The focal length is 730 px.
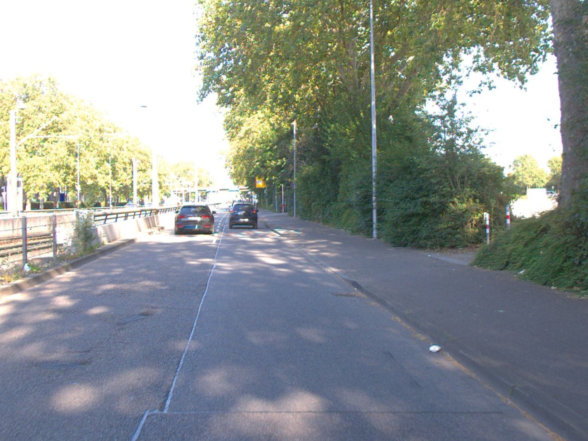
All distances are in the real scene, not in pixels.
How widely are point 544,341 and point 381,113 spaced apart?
889 inches

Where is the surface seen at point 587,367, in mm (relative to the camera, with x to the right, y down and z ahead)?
(2545, 1215, 6500)

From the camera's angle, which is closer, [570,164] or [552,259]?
[552,259]

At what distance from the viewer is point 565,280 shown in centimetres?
1158

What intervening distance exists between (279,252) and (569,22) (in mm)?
12563

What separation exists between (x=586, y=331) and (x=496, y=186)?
13009 millimetres

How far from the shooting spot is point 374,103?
32369 mm

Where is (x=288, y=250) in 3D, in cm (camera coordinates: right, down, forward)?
(-19, 94, 2455)

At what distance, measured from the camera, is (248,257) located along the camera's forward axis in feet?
68.9

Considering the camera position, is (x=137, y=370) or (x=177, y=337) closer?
(x=137, y=370)

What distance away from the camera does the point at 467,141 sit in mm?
19304

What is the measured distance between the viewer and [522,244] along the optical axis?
1332cm

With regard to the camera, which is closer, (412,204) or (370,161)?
(412,204)

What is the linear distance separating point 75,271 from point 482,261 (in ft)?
29.1

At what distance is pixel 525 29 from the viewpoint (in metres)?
19.4

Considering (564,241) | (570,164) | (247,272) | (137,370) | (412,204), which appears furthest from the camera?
(412,204)

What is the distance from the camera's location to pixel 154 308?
10684 mm

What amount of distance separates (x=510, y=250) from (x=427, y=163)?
713 centimetres

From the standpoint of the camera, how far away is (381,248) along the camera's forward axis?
22844 mm

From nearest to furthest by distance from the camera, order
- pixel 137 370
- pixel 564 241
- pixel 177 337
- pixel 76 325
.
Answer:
pixel 137 370, pixel 177 337, pixel 76 325, pixel 564 241

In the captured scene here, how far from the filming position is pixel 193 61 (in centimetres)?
3782

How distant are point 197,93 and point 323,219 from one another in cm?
1244

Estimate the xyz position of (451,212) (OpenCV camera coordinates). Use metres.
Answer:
(4.28, -0.22, 20.16)
